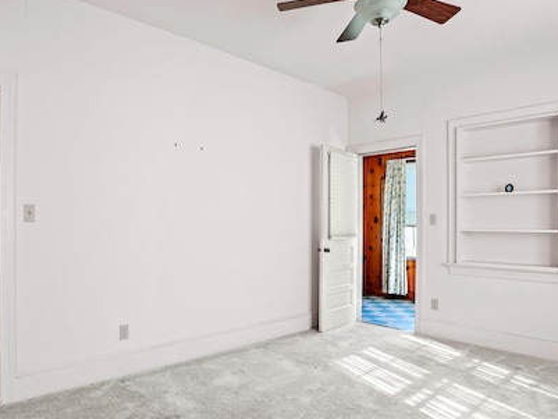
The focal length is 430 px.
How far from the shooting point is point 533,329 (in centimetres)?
397

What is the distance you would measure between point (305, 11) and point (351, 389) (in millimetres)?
2744

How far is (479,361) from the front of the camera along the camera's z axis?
375 centimetres

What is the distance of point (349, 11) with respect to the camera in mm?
3220

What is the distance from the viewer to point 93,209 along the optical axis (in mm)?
2983

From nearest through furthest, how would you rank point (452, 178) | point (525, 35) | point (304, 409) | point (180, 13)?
point (304, 409) → point (180, 13) → point (525, 35) → point (452, 178)

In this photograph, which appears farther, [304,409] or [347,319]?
[347,319]

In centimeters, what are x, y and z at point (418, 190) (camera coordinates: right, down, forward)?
(146, -20, 469)

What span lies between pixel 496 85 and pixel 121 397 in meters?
4.18

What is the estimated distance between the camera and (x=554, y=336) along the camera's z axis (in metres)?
3.86

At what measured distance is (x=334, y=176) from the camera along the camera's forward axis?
478cm

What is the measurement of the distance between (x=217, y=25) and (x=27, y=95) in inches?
60.6

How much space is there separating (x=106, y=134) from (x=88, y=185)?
413 mm

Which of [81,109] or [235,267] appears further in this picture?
[235,267]

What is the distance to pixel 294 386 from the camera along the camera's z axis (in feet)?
9.92

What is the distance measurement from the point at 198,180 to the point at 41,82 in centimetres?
142

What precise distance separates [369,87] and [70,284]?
12.4ft

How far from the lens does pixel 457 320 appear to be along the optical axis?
4406mm

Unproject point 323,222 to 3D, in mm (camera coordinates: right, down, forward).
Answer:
(469, 142, 4671)

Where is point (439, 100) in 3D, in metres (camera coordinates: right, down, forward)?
(1.63, -1.11, 4.60)

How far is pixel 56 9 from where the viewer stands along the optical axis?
284 centimetres

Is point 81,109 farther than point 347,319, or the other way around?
point 347,319

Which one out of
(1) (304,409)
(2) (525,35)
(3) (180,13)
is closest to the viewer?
(1) (304,409)
